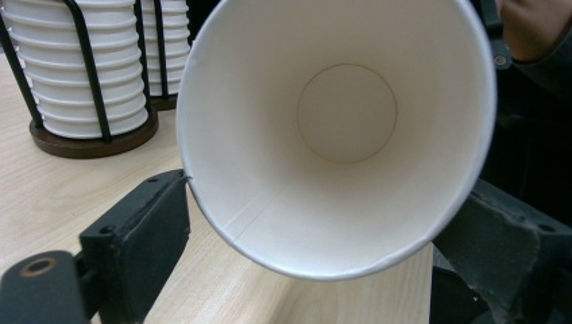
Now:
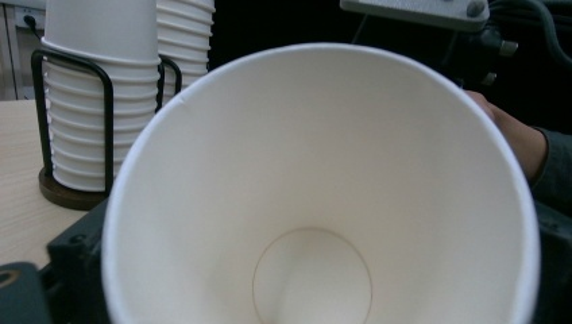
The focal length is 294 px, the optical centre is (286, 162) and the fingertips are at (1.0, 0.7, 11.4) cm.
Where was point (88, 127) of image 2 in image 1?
[66, 66]
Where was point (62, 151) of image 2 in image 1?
[47, 98]
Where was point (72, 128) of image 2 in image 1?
[49, 70]
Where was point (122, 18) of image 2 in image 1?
out of view
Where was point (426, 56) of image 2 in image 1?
out of view
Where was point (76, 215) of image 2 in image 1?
[78, 163]
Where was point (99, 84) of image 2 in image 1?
[65, 11]
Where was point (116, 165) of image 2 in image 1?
[109, 107]
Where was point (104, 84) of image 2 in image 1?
[72, 11]
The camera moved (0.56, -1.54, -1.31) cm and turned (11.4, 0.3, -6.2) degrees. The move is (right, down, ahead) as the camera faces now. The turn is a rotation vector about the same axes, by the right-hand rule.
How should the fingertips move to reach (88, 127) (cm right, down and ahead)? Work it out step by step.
Match in image 1: (66, 66)
Lens distortion: small
Corrected for the turn = (66, 66) rotated by (-11.4, -0.3, 6.2) degrees = (83, 105)
Disparity in y = 105 - 127 = -22 px
Pixels from centre = 105 - 162 = -57 px
Depth = (focal length * move down - pixels from centre * move ahead) / disparity = (294 * (-1.54) - (-57) * (-1.31)) / (-22) = (-452.76 - 74.67) / (-22) = -527.43 / (-22) = 24.0 cm
Right of the camera = (x - centre x) * depth / focal length = (88 - 286) * 24.0 / 294 = -16.2 cm
Down from the camera = (y - centre y) * depth / focal length = (127 - 162) * 24.0 / 294 = -2.9 cm
From the fingertips = (right, down, depth) - fingertips = (-16.2, -2.9, 24.0) - (1.0, 0.7, 11.4) = (-17.2, -3.6, 12.6) cm
Would closing now pinch that exact spot? no
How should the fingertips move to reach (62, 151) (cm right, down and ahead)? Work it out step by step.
Match in image 1: (47, 98)
Lens distortion: small, but the shift is too small to rely on once the turn is undone
Estimated depth ~ 24.9 cm
Right of the camera ~ -19.2 cm
Down from the camera ~ -0.9 cm
From the fingertips = (right, down, depth) - fingertips = (-19.2, -0.9, 24.9) - (1.0, 0.7, 11.4) = (-20.2, -1.6, 13.5) cm
Would closing now pinch that exact spot? no
